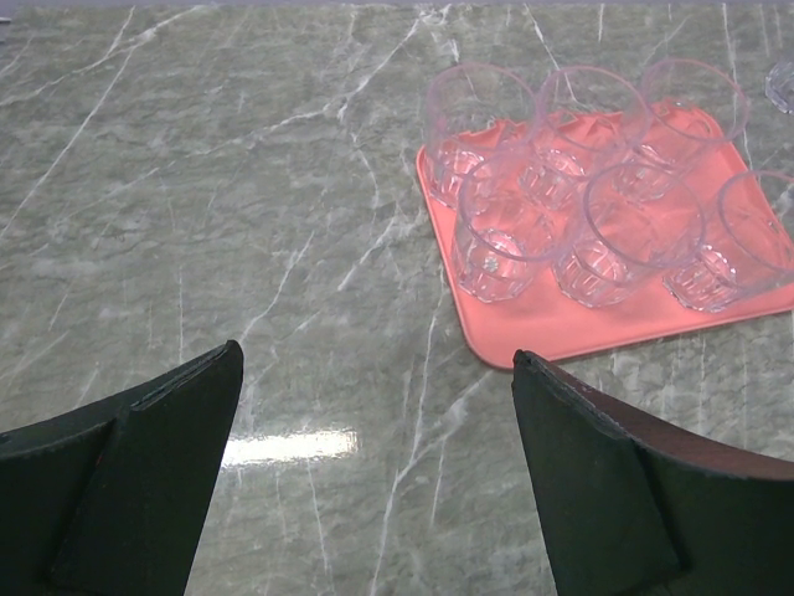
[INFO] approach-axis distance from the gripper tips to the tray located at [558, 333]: 14.4 centimeters
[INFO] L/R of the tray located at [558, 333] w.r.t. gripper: right
